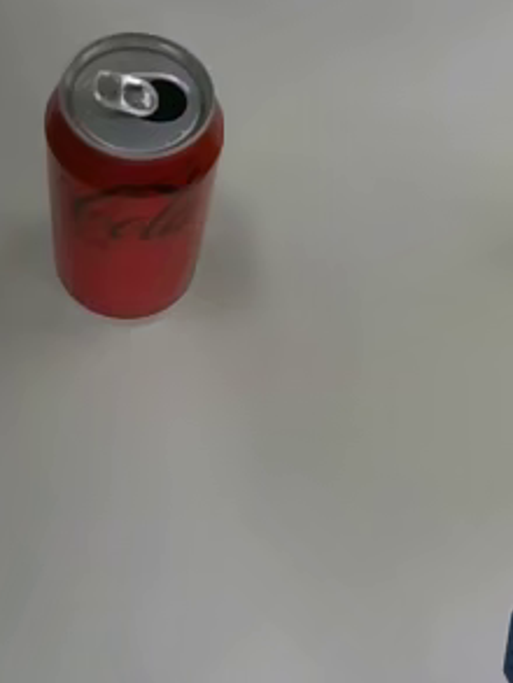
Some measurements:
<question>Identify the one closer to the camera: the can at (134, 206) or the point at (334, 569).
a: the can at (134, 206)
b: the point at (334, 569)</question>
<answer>a: the can at (134, 206)</answer>
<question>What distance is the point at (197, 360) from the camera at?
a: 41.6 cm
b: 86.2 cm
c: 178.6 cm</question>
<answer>a: 41.6 cm</answer>
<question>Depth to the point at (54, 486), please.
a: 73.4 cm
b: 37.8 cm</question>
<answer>b: 37.8 cm</answer>
